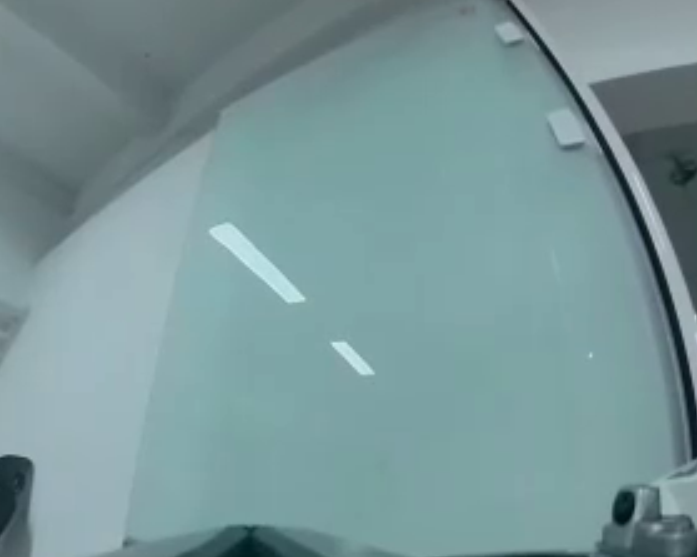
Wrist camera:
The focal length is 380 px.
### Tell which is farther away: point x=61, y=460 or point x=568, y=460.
point x=61, y=460

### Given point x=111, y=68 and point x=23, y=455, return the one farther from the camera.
point x=111, y=68

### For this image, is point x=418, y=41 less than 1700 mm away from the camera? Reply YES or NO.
YES

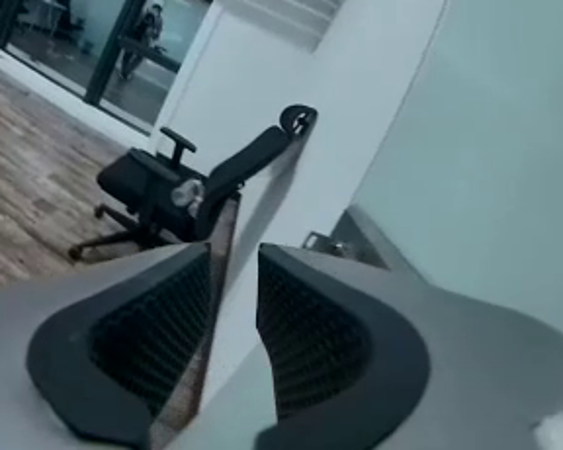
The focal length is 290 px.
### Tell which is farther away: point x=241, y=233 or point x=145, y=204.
point x=241, y=233

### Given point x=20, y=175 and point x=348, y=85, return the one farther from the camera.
point x=20, y=175

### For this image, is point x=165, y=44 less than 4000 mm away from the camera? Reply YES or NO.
YES

